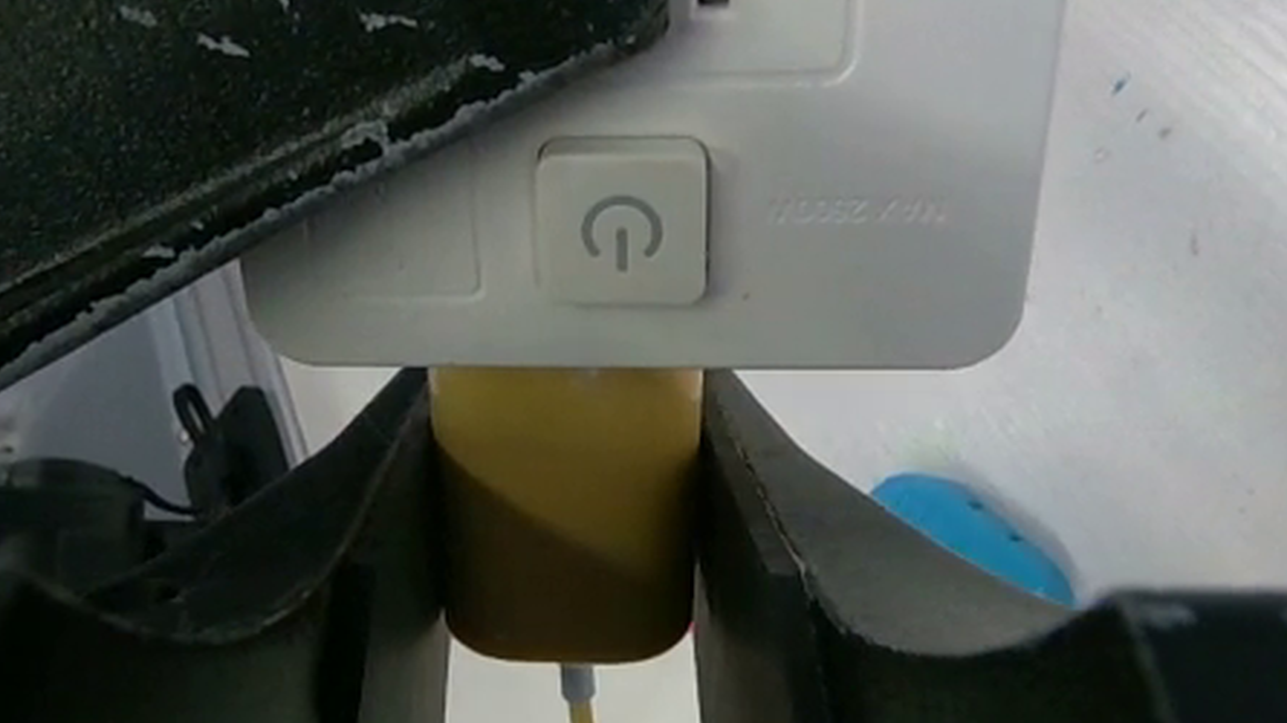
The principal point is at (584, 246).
[request] Using a camera-centered coordinate system with x right, y down, z forward, where is the yellow plug, in m?
[reply] (-0.002, 0.019, 0.100)
[request] Provide the 3D position vector of the power button in the camera's frame, axes x right, y down, z forward, in m.
[reply] (0.003, -0.003, 0.080)
